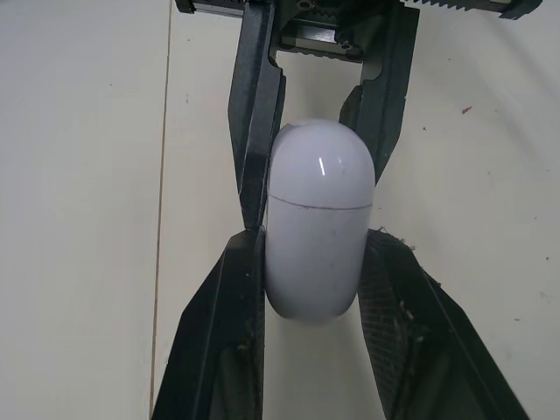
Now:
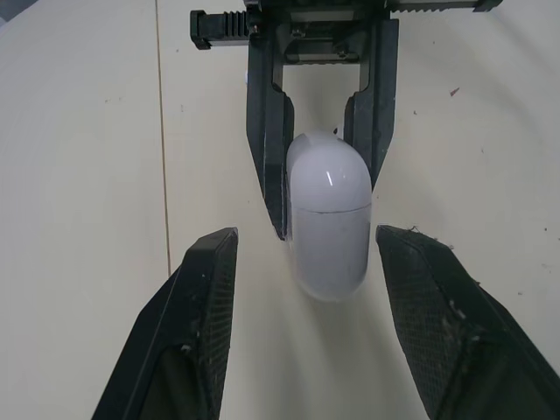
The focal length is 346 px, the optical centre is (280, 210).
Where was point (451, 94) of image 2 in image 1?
[462, 112]
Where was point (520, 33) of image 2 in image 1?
[530, 58]
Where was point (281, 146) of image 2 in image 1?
moved
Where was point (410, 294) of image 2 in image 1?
on the gripper
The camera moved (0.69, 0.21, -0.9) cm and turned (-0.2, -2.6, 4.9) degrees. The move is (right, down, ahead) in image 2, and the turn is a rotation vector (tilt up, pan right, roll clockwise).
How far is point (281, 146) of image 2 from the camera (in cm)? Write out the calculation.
Same point in image 1: it moved, so can't triangulate
Depth by eye ≈ 11.4 cm
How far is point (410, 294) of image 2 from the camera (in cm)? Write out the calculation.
Same point in image 1: it moves with the camera, so can't triangulate
Depth by eye ≈ 7.8 cm
